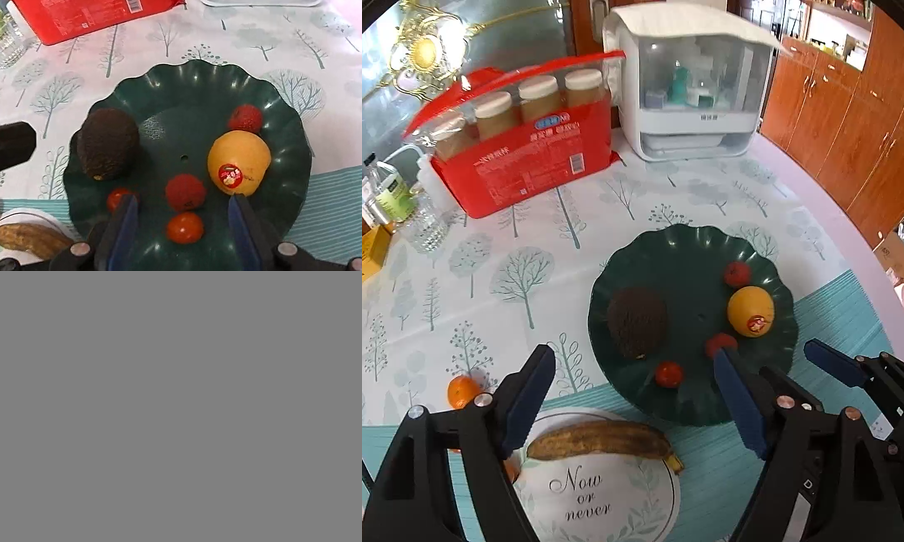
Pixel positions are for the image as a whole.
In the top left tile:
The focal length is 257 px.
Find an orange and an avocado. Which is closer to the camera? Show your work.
Orange: at (238, 161), depth ~ 19.3 cm
Avocado: at (108, 150), depth ~ 22.4 cm
Depths: 19.3 < 22.4
Closer: orange
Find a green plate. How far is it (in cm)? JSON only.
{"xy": [291, 113], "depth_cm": 23.9}
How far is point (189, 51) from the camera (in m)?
0.357
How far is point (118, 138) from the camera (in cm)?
22.6
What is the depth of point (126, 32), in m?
0.418
